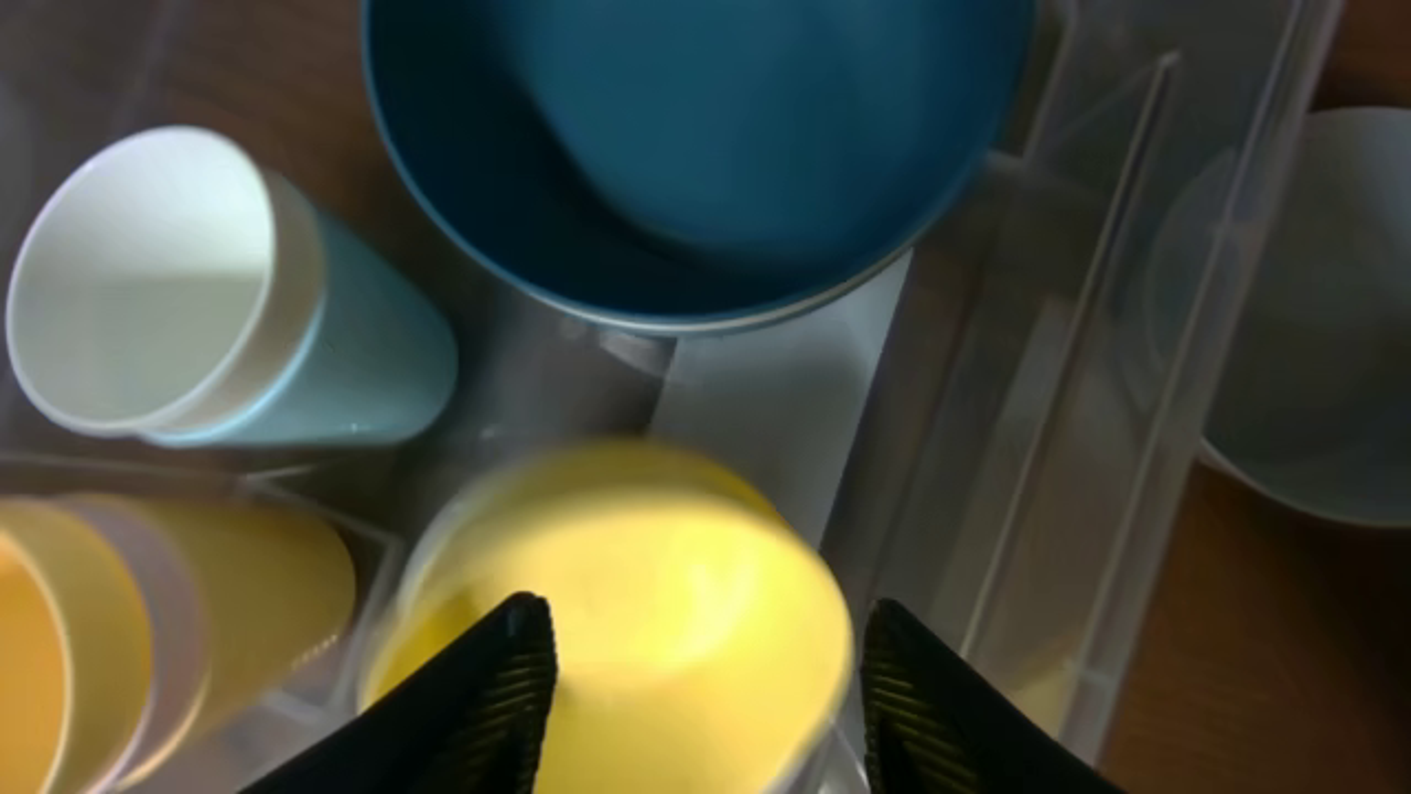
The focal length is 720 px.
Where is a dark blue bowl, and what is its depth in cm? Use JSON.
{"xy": [684, 157], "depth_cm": 24.5}
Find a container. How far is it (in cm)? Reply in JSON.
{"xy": [1026, 437], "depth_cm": 25.5}
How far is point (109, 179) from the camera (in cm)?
18.3
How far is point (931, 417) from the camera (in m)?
0.26
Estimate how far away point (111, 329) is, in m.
0.18
